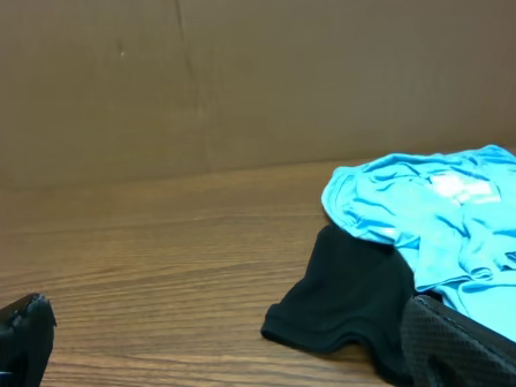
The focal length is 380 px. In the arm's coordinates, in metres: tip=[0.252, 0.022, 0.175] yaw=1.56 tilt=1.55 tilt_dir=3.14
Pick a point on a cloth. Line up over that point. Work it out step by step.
Cloth: pixel (485, 221)
Where the gripper would land: below the picture
Offset right in the picture ≈ 0.230 m
Offset up in the picture ≈ 0.244 m
Picture right, in the arm's axes = (cos(yaw), sin(yaw)) = (cos(1.56), sin(1.56)) = (0.011, 1.000)
Picture up, in the arm's axes = (-sin(yaw), cos(yaw)) = (-1.000, 0.011)
Move = offset right × picture right + offset up × picture up = 0.230 × (0.011, 1.000) + 0.244 × (-1.000, 0.011) = (-0.241, 0.233) m
New position = tip + move = (0.252, 0.022) + (-0.241, 0.233) = (0.011, 0.255) m
Distance to move = √((-0.241)² + 0.233²) = 0.335 m
Lined up to begin with (within 0.02 m)? 0.335 ≥ 0.02, so no
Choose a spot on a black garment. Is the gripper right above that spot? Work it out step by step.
Black garment: pixel (341, 308)
Where the gripper would land: below the picture
Offset right in the picture ≈ 0.072 m
Offset up in the picture ≈ 0.179 m
Picture right, in the arm's axes = (cos(yaw), sin(yaw)) = (cos(1.56), sin(1.56)) = (0.011, 1.000)
Picture up, in the arm's axes = (-sin(yaw), cos(yaw)) = (-1.000, 0.011)
Move = offset right × picture right + offset up × picture up = 0.072 × (0.011, 1.000) + 0.179 × (-1.000, 0.011) = (-0.178, 0.074) m
New position = tip + move = (0.252, 0.022) + (-0.178, 0.074) = (0.074, 0.096) m
Distance to move = √((-0.178)² + 0.074²) = 0.193 m
Lined up (within 0.02 m)? 0.193 ≥ 0.02, so no
